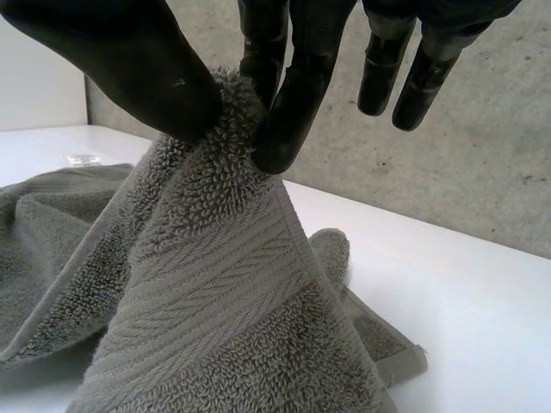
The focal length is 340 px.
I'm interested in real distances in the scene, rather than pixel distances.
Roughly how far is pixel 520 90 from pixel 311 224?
0.341 meters

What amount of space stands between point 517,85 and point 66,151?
30.11 inches

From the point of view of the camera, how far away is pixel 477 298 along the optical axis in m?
0.386

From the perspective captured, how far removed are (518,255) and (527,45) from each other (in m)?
0.293

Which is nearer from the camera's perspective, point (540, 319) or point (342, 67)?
point (540, 319)

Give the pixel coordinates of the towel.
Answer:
[225, 113]

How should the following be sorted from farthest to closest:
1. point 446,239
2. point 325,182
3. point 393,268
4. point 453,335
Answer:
point 325,182 → point 446,239 → point 393,268 → point 453,335

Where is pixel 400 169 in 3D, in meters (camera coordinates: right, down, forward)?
(0.214, -0.058, 0.565)

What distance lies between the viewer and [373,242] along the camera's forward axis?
1.585ft

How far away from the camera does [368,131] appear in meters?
0.574

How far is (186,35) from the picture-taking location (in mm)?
700

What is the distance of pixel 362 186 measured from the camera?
0.606m

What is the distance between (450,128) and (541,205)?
0.167 meters

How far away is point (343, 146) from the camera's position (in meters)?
0.602

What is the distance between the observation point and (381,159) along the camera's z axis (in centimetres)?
57.7

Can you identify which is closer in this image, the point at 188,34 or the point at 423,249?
the point at 423,249

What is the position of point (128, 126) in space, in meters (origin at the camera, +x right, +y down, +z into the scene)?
(-0.366, -0.196, 0.860)

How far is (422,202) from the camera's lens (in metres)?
0.563
